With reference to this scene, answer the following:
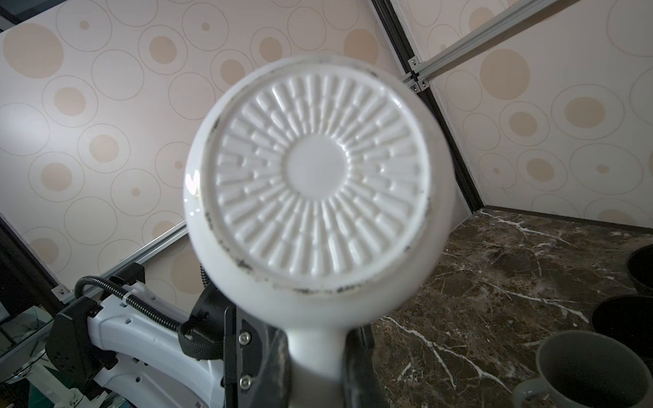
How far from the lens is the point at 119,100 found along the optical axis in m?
0.572

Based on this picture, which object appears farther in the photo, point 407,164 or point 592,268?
point 592,268

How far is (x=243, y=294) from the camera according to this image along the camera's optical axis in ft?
0.232

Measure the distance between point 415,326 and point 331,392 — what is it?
22.24 inches

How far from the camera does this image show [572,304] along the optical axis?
44.5cm

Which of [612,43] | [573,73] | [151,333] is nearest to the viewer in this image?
[151,333]

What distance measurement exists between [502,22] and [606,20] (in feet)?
0.458

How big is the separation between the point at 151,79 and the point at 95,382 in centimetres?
55.8

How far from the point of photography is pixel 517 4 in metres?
0.440

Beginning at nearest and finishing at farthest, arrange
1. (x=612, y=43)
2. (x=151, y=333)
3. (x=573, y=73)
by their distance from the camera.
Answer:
(x=151, y=333) < (x=612, y=43) < (x=573, y=73)

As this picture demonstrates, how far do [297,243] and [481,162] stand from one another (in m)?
0.821

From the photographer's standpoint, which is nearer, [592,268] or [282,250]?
[282,250]

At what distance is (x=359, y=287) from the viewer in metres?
0.070

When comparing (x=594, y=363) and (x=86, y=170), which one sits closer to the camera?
(x=594, y=363)

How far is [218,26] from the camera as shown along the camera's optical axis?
2.011 ft

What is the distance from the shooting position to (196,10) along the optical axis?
0.596m

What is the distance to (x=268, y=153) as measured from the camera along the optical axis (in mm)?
78

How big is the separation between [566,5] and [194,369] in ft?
2.322

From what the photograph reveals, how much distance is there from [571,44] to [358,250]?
0.607 metres

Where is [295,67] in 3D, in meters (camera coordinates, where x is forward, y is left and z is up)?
(0.081, 0.010, 0.040)

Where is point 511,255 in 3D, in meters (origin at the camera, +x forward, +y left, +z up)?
(0.590, -0.400, -0.104)

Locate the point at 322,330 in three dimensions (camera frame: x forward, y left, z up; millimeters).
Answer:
(74, 1, -32)

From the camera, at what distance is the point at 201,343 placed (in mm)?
252
